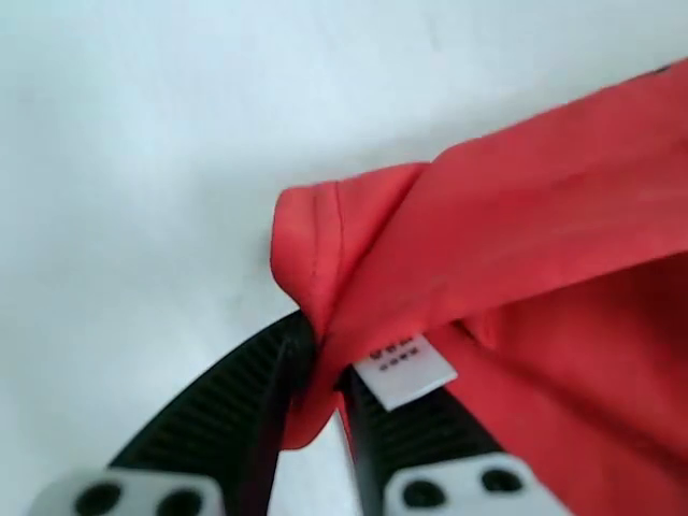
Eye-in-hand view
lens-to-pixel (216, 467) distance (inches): 3.2
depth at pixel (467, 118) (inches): 7.3
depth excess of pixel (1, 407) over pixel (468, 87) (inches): 1.8
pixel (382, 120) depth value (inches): 7.5
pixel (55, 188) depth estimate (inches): 8.4
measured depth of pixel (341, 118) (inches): 7.5
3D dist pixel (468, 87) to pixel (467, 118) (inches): 0.4
